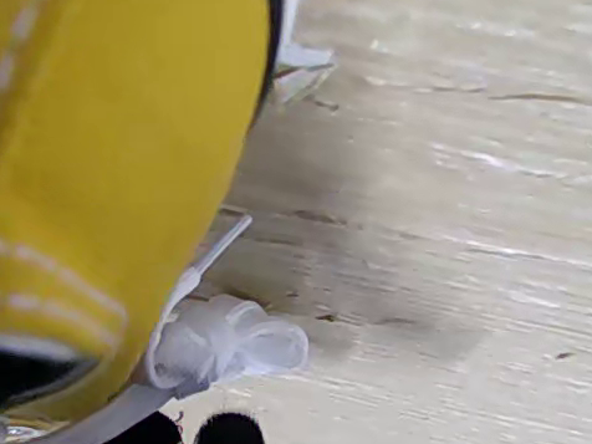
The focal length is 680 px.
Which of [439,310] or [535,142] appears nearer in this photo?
[535,142]

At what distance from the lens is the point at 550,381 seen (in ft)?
0.628

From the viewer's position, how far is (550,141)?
4.81 inches

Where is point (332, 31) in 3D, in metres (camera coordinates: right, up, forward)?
(0.004, 0.028, 0.108)

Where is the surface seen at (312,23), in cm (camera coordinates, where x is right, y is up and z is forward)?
(0.1, 2.9, 10.7)

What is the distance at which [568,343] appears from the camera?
17.4cm

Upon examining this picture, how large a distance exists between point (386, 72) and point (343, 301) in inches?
2.80

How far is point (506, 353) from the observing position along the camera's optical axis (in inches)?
7.15

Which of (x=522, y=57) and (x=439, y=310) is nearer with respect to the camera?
(x=522, y=57)

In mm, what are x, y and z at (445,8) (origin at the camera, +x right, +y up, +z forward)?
(19, 29, 104)

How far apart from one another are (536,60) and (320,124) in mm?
33

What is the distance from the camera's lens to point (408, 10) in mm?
104

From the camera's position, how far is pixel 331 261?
15.7cm

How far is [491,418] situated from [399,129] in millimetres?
128

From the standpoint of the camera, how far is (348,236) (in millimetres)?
149

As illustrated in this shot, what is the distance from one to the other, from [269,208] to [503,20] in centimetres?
5.7

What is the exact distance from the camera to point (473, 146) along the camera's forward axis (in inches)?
4.89

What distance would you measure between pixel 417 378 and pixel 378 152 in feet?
0.314

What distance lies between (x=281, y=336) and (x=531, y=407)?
8.3 centimetres

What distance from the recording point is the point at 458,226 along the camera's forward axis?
5.59 inches
